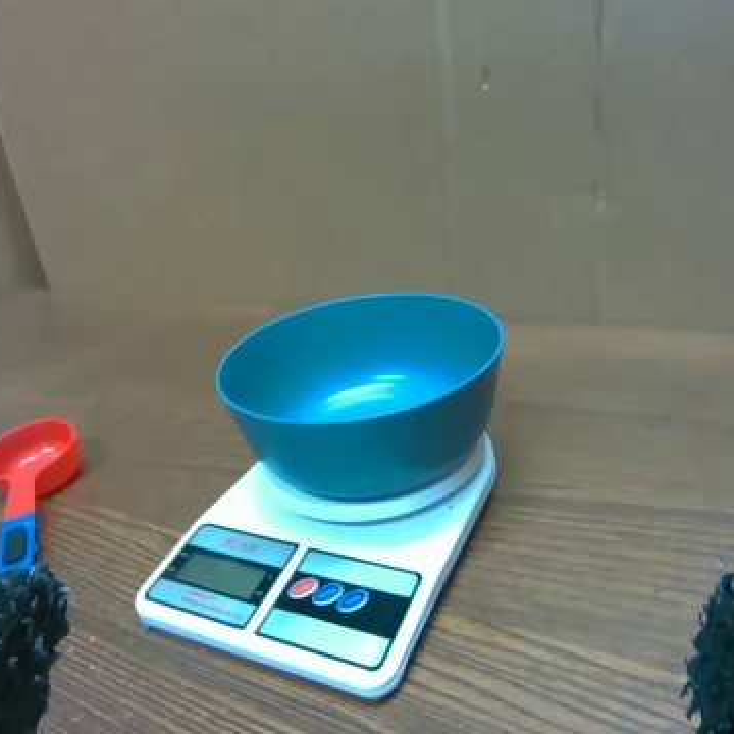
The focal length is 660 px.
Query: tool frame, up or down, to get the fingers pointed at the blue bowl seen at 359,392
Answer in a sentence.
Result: In the gripper's frame, the vertical direction toward the blue bowl seen at 359,392 is down.
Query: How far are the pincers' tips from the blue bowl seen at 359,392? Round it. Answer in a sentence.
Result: The gap between the jaw tips and the blue bowl seen at 359,392 is about 0.37 metres.
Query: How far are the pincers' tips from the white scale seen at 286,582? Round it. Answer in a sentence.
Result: The gap between the jaw tips and the white scale seen at 286,582 is about 0.26 metres.
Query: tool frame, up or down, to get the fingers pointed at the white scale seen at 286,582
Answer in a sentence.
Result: In the tool frame, pointing straight at the white scale seen at 286,582 requires the gripper to move down.
